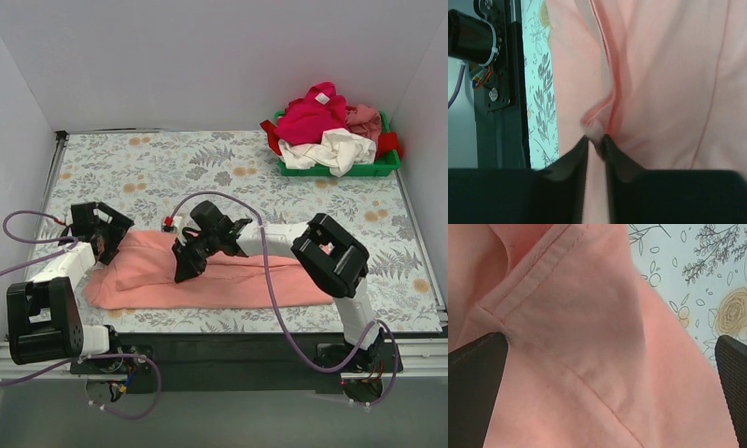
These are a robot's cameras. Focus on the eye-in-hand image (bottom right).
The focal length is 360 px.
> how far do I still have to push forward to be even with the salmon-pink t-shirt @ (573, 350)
1.1 centimetres
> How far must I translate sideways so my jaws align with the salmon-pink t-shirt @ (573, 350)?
1.7 centimetres to the left
